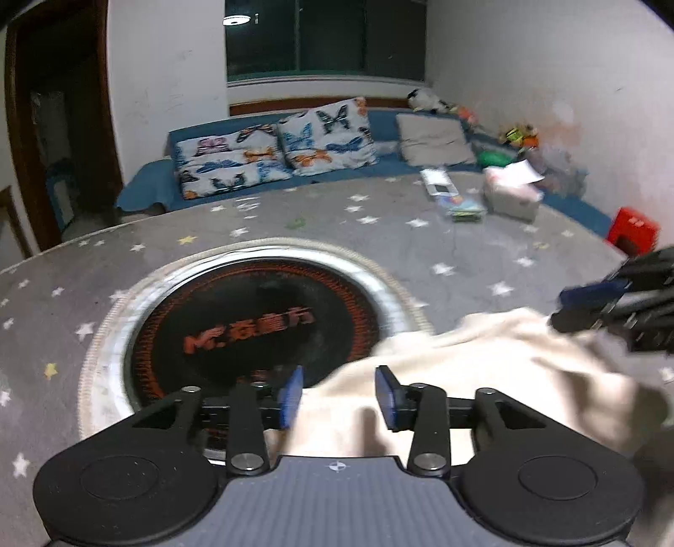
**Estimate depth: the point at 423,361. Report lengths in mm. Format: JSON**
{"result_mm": 197}

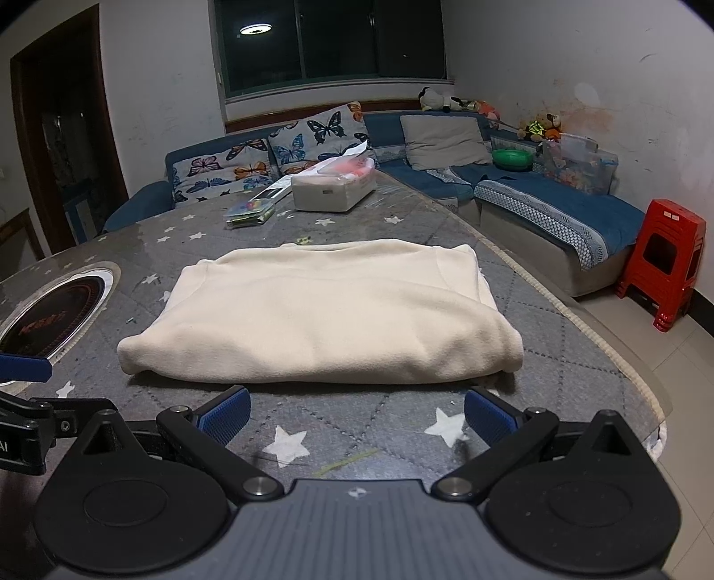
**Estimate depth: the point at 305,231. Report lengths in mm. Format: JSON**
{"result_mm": 399}

